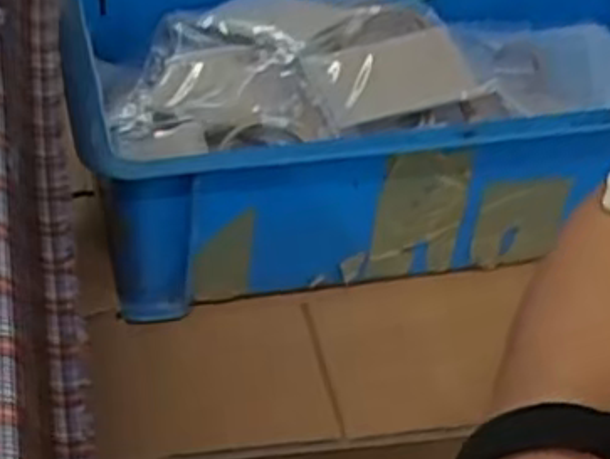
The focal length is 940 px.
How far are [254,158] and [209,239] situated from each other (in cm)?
8.2

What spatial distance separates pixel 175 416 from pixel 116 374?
0.05 metres

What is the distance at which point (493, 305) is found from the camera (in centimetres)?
77.1

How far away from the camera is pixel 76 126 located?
62.9 centimetres

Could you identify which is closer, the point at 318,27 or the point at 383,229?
the point at 383,229

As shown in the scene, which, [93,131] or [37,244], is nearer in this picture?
[37,244]

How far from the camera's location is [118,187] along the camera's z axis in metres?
0.64

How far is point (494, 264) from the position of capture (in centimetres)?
80.2

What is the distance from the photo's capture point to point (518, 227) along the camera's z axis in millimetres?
785

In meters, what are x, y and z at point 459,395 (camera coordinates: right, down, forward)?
(0.108, 0.119, 0.687)

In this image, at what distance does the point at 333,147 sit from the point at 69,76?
0.624 feet

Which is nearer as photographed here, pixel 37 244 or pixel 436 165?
pixel 37 244

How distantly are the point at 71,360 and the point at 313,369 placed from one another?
350mm

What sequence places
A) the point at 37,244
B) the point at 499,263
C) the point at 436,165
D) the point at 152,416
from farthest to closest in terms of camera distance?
the point at 499,263
the point at 436,165
the point at 152,416
the point at 37,244

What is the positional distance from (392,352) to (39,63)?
352 mm

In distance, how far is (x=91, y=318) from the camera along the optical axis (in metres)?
0.69

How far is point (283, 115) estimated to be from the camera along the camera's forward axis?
0.77 meters

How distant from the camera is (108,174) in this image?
1.990ft

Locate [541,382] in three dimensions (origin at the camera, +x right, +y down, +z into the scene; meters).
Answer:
(0.082, 0.054, 0.346)

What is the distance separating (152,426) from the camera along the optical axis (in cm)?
62.6

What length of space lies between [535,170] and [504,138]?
6.1cm

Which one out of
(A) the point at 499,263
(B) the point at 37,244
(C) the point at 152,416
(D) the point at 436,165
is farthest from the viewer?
(A) the point at 499,263

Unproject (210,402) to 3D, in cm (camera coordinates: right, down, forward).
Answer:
(-6.5, 12.1, 65.4)
